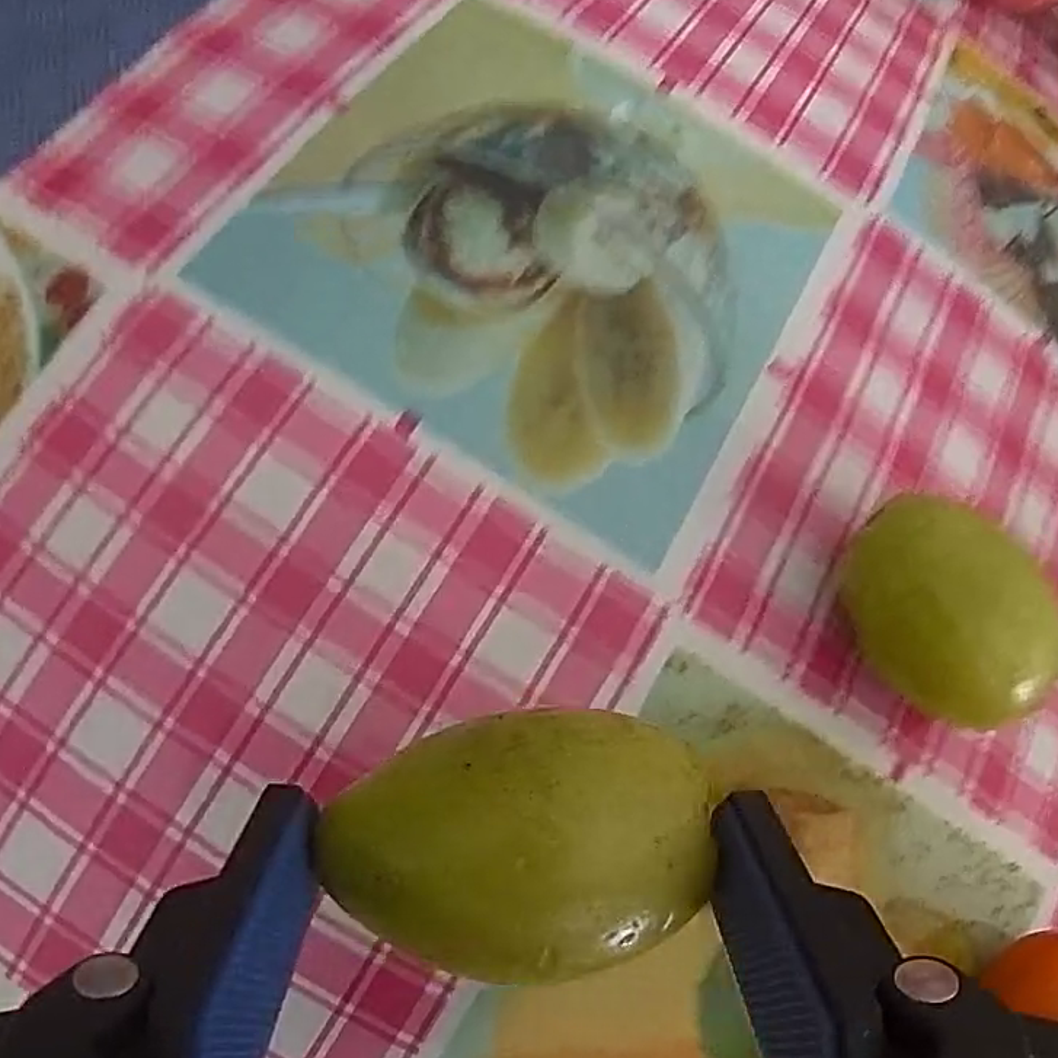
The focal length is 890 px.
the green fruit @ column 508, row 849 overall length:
4.9 centimeters
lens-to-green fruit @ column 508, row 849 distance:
10.0 centimeters
